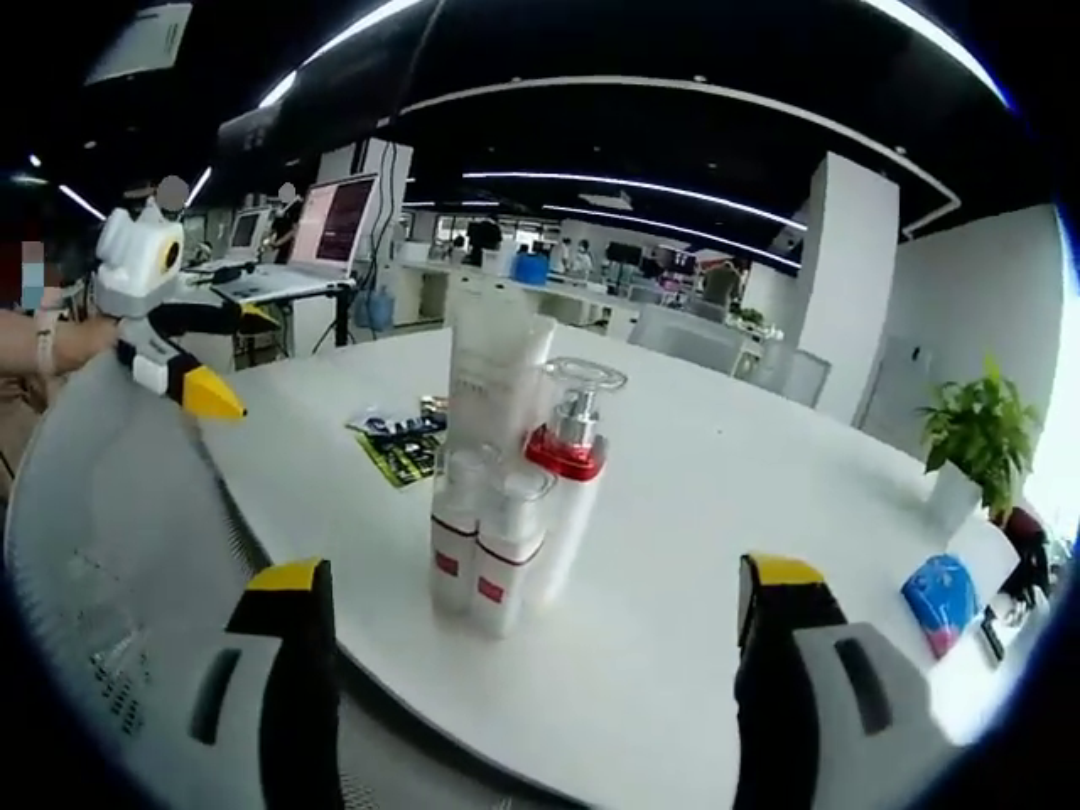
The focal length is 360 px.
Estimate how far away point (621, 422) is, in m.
0.53
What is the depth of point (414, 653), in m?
0.16
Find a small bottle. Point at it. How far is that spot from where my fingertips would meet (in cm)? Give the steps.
Where the fingertips would meet: at (566, 548), depth ≈ 12.8 cm
Small bottle: at (512, 518), depth ≈ 15.0 cm
Ahead = object depth - fingertip depth = 15.0 - 12.8 = 2.2 cm
Right of the fingertips ≈ -2.2 cm
Down from the fingertips ≈ -0.5 cm
Distance = sqrt(ahead^2 + right^2 + down^2) = sqrt(2.2^2 + (-2.2)^2 + (-0.5)^2) = 3.2 cm
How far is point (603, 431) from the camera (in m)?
0.49
